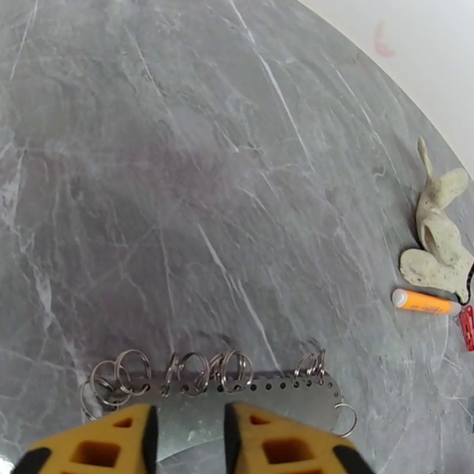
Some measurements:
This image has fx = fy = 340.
I'd like the distance from the camera to the red clip.
28.0 centimetres
In which direction and by how much should the end effector translate sideways to align with the red clip?
32.1 centimetres to the right
